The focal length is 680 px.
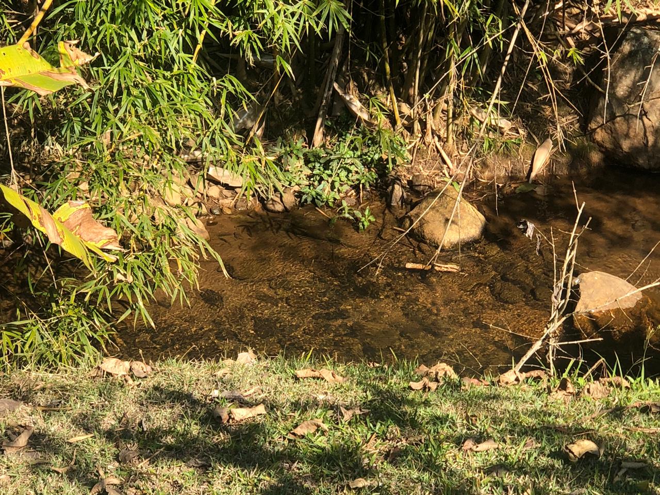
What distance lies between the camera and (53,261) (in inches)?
209

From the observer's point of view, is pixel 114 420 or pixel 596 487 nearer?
pixel 596 487

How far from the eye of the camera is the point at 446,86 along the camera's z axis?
6613 millimetres

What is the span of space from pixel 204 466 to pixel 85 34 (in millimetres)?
2616

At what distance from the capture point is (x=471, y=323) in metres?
5.01

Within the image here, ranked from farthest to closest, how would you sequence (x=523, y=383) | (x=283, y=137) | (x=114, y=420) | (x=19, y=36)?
(x=283, y=137) > (x=19, y=36) > (x=523, y=383) > (x=114, y=420)

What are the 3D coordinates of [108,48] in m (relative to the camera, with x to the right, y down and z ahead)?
(-1.31, -1.17, 4.00)

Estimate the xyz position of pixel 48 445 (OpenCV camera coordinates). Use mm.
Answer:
(-1113, 781, 2689)

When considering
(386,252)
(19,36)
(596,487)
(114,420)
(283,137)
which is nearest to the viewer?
(596,487)

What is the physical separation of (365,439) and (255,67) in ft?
16.3

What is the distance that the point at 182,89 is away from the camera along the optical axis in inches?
159

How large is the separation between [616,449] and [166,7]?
320 cm

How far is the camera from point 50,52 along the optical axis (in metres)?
3.88

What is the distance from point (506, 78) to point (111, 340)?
17.3ft

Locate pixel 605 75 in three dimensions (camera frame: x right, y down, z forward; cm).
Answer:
(304, -190, 751)

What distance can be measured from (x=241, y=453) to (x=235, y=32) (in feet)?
10.1

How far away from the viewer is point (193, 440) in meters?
2.71

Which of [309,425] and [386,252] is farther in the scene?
[386,252]

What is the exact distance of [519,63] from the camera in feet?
25.7

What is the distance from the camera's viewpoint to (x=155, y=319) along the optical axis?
4996 millimetres

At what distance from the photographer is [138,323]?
4.97 metres

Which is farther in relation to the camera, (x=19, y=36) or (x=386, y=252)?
(x=386, y=252)

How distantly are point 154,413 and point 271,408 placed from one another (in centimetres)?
50
